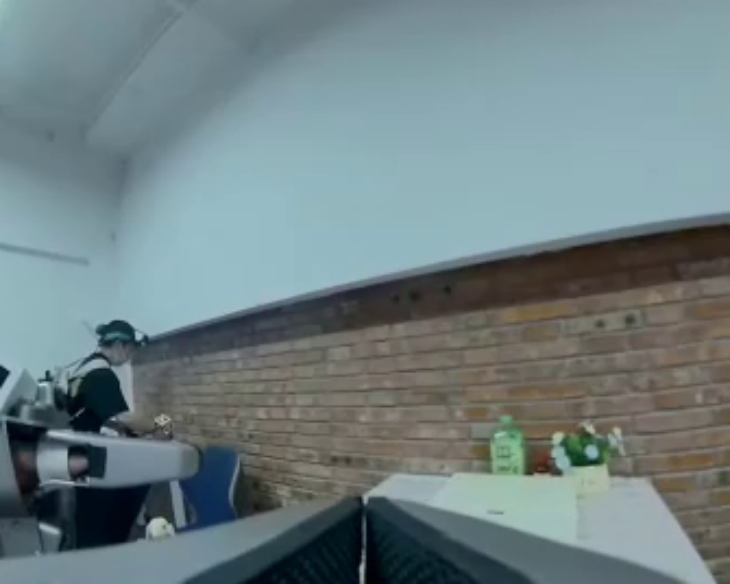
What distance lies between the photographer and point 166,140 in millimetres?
2212

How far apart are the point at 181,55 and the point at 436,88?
183.2 cm

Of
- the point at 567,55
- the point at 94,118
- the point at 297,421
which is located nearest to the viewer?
the point at 567,55

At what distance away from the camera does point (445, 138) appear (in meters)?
1.016

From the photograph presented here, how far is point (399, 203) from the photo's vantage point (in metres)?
1.058

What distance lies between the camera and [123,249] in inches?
91.62

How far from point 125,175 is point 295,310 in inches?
102.08

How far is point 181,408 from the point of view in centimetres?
177.7

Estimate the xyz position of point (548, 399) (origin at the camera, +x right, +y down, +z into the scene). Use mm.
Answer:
(532, 302, 841)

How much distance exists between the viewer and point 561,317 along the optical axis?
0.872 metres

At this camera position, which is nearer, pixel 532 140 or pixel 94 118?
pixel 532 140

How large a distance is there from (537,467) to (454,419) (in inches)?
11.63

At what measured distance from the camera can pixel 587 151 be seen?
785 millimetres

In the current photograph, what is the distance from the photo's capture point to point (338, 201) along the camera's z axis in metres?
1.194

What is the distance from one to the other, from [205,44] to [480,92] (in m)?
1.841

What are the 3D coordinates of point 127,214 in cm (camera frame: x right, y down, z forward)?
(-197.2, -69.0, 240.0)

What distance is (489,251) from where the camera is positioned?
88.2 centimetres

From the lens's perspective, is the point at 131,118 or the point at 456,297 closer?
the point at 456,297

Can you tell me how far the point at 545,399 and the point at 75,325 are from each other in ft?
10.275

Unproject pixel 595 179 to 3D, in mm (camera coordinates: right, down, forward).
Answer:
(613, -315, 764)

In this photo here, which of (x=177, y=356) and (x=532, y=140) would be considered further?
(x=177, y=356)

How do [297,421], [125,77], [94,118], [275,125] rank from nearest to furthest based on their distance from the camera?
1. [297,421]
2. [275,125]
3. [125,77]
4. [94,118]

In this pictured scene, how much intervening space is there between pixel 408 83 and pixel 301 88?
0.586 m
